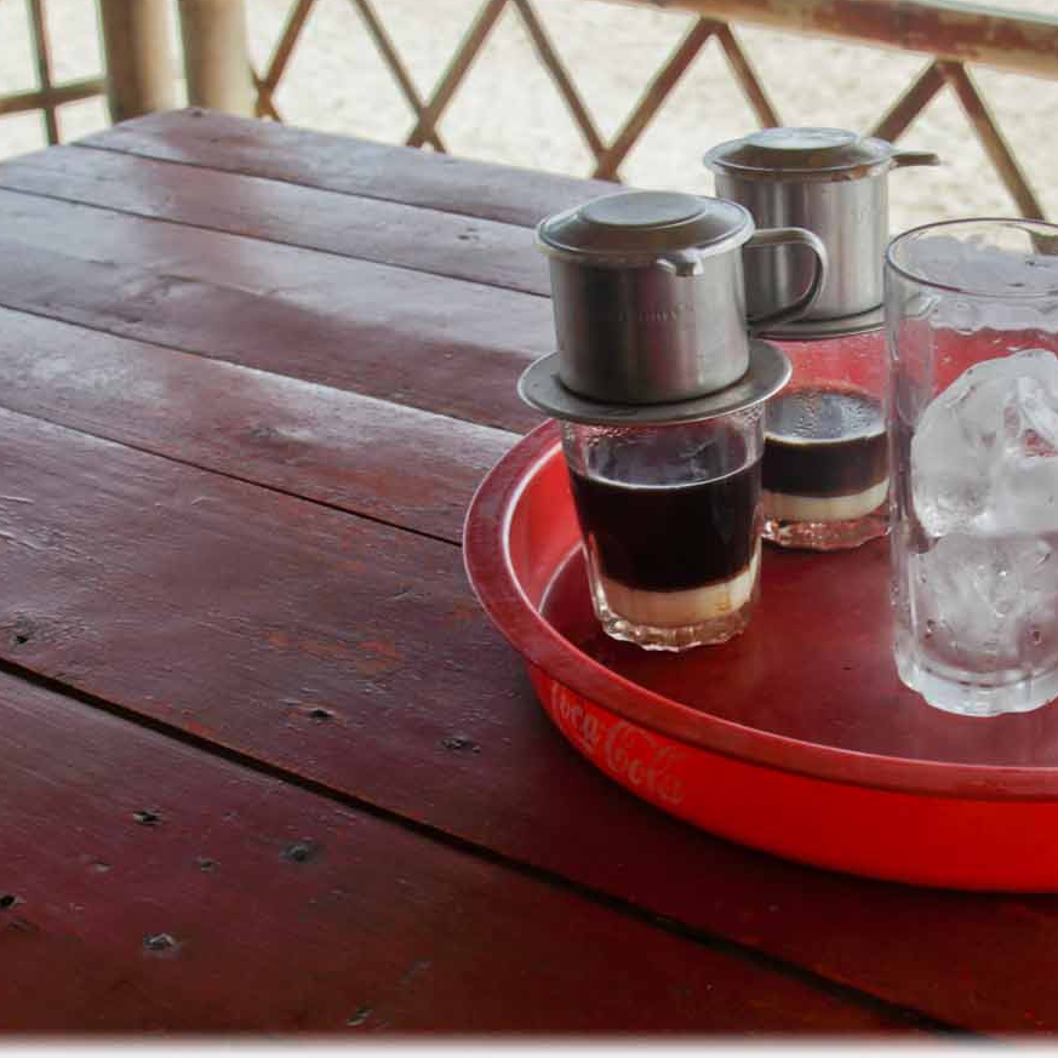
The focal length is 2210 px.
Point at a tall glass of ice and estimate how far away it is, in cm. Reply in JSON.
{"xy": [993, 453], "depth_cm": 64.7}
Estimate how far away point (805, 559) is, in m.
0.75
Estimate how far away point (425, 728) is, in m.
0.67
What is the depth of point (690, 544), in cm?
67.9
